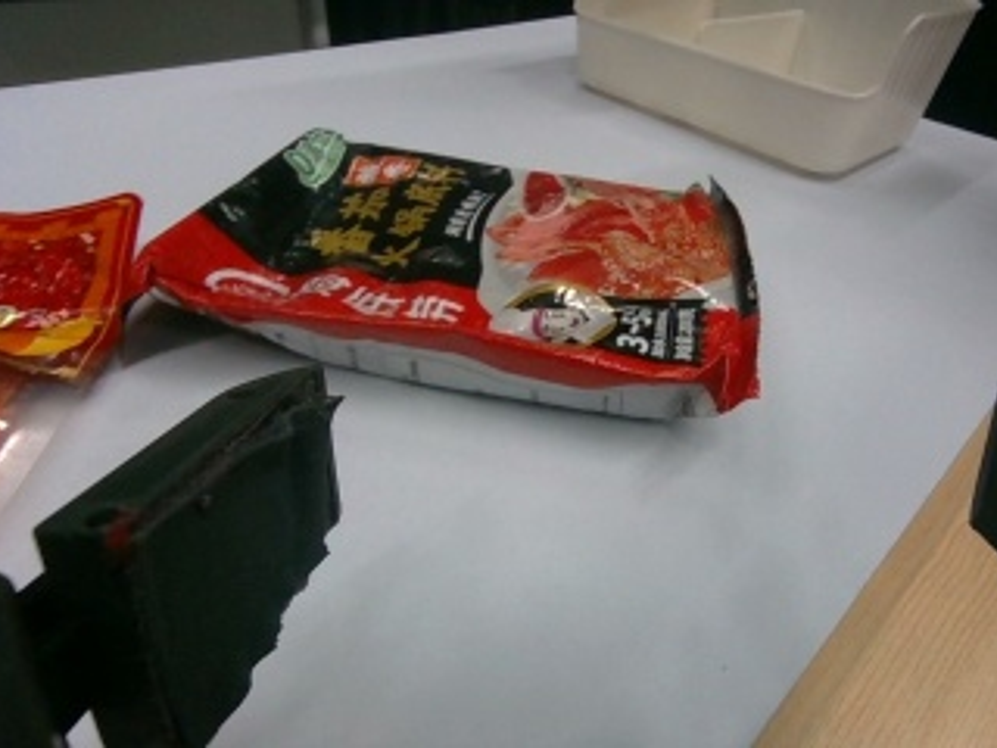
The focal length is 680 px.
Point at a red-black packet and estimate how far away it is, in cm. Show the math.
Location: (462, 272)
Edges: (165, 232), (758, 310)
Size in pixels = √((758 - 165)² + (310 - 232)²) = 598 px
Real size ≈ 19.6 cm
Distance from the camera = focal length × real size / size in pixels = 680 × 19.6 / 598 = 22.3 cm
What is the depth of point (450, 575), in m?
0.173
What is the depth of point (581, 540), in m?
0.185
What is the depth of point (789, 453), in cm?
22.0
